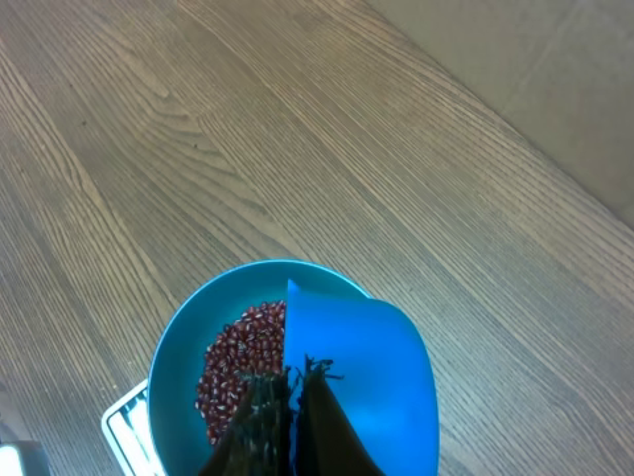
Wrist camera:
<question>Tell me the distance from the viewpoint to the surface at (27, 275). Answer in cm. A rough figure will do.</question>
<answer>40 cm</answer>
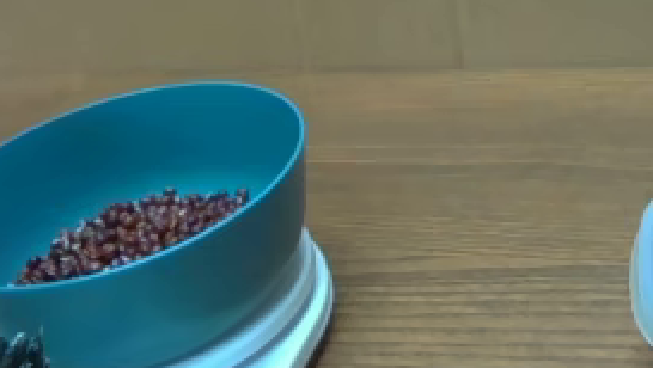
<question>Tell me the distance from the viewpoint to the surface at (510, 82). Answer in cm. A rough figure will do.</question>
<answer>60 cm</answer>
